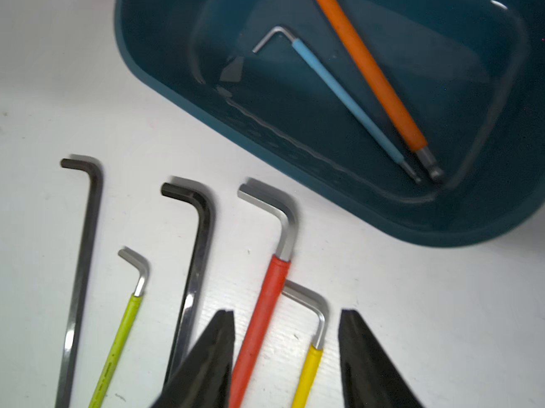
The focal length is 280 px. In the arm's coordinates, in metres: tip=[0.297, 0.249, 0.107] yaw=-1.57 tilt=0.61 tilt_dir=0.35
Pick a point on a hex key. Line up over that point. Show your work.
Hex key: at (91, 168)
Going straight down, the gripper lands at: (316, 260)
Offset right in the image ≈ -0.192 m
Offset up in the image ≈ 0.062 m
Image right, in the arm's axes = (cos(yaw), sin(yaw)) = (cos(-1.57), sin(-1.57)) = (0.001, -1.000)
Image up, in the arm's axes = (-sin(yaw), cos(yaw)) = (1.000, 0.001)
Move = offset right × image right + offset up × image up = -0.192 × (0.001, -1.000) + 0.062 × (1.000, 0.001) = (0.062, 0.192) m
Goal = tip + move = (0.297, 0.249) + (0.062, 0.192) = (0.359, 0.441) m
Length of the move = √(0.062² + 0.192²) = 0.202 m
Lined up before moving (within 0.02 m)? 0.202 ≥ 0.02, so no
